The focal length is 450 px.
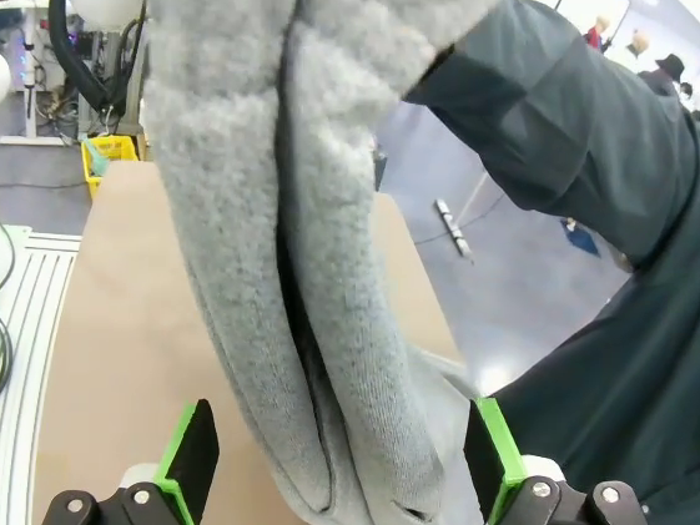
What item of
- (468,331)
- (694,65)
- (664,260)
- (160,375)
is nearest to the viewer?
(664,260)

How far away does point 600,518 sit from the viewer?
0.245 feet

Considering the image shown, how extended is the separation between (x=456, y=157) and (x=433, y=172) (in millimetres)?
455

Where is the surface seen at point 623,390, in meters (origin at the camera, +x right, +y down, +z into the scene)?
(0.303, 0.139, 0.423)

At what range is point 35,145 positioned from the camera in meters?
2.05

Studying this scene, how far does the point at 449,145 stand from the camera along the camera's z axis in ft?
11.64

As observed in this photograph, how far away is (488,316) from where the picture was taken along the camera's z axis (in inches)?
84.90

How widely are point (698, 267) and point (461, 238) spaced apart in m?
2.17

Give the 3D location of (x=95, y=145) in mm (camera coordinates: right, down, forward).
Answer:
(-1187, -562, 1840)

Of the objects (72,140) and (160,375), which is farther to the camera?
(72,140)

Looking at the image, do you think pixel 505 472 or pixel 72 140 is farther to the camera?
pixel 72 140

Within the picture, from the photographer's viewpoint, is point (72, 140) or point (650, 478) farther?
point (72, 140)

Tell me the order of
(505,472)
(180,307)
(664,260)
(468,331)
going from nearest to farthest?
(505,472) → (664,260) → (180,307) → (468,331)

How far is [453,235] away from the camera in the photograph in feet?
8.34

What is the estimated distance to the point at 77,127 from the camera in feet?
7.11

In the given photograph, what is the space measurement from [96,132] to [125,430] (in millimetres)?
2172

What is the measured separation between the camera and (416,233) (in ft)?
8.06

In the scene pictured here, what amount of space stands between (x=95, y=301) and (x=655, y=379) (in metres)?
0.70

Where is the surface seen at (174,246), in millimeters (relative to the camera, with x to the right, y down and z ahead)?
(-272, -27, 664)

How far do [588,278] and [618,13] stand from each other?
3.80 metres

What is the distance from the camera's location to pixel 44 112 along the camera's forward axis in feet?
6.86

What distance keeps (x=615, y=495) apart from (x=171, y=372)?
518 millimetres

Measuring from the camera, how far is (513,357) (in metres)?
2.00
